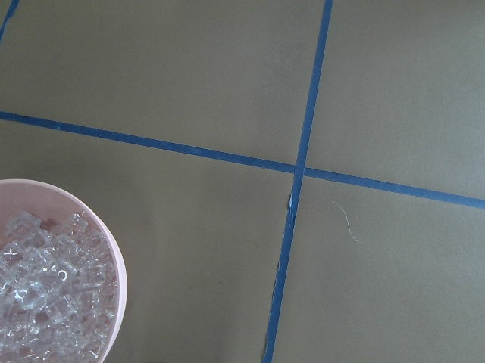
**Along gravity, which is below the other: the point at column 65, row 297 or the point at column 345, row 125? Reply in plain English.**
It's the point at column 345, row 125.

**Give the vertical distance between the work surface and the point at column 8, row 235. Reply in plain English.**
It's 0.039 m up.

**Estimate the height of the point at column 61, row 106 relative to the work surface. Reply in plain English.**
Its height is 0.000 m.

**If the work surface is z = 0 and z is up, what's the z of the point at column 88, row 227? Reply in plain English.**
It's 0.042 m up.

